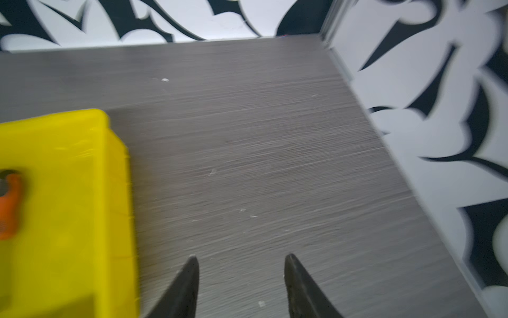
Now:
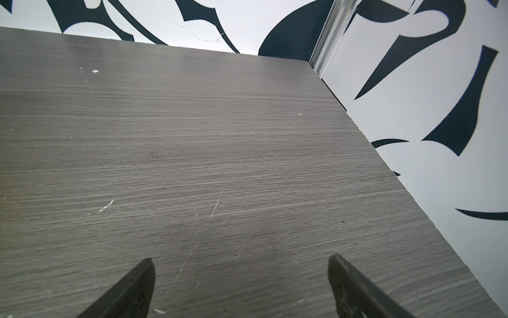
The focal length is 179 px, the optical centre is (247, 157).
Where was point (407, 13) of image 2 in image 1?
[404, 0]
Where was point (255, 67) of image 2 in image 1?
[276, 52]
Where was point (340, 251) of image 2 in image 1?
[338, 186]
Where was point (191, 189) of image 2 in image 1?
[252, 159]
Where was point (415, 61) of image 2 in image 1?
[406, 46]
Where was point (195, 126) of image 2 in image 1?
[244, 116]
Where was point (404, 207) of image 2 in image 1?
[382, 158]
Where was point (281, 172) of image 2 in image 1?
[302, 143]
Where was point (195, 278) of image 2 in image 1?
[265, 202]
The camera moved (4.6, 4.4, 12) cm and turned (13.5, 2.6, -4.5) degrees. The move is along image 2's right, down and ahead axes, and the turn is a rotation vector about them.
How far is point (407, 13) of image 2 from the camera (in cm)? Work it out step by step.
Match in image 1: (404, 0)
Lens distortion: small, but non-square pixels can throw off triangulation
Depth by eye ≈ 27.2 cm
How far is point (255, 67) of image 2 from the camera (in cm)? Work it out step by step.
Match in image 1: (276, 52)
Lens distortion: small, but non-square pixels can throw off triangulation
Depth by eye ≈ 37.4 cm
